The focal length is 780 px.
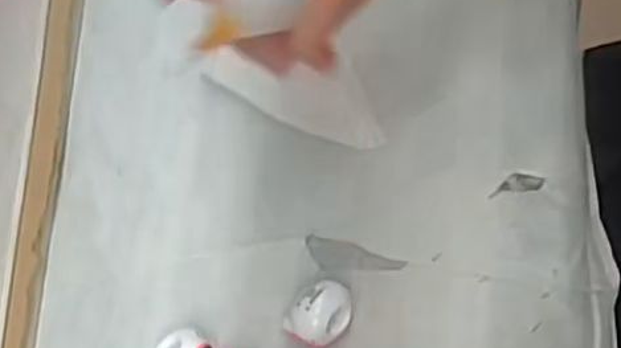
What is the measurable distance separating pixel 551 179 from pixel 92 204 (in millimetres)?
189

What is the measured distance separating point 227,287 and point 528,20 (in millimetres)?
170

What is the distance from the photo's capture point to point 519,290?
11.87 inches

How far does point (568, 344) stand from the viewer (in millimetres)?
296

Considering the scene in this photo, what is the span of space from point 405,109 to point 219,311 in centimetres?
11.3

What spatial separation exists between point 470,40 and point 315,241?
0.107 metres

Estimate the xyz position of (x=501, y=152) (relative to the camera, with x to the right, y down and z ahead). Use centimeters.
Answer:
(7.8, -0.8, 31.9)

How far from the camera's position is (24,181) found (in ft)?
1.021

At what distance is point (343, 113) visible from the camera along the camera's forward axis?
0.323 meters

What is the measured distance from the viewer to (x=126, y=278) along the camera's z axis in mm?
314

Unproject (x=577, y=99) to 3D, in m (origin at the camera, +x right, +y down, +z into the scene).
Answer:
(0.112, -0.031, 0.330)

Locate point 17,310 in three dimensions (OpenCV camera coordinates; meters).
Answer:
(-0.115, 0.054, 0.301)

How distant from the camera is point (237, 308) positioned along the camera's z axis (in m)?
0.307

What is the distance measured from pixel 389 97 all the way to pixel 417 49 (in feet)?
0.077

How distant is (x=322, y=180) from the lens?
0.319m

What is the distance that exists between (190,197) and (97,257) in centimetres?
4.5

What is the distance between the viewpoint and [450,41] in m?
0.330

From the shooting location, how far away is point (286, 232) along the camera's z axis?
315 mm
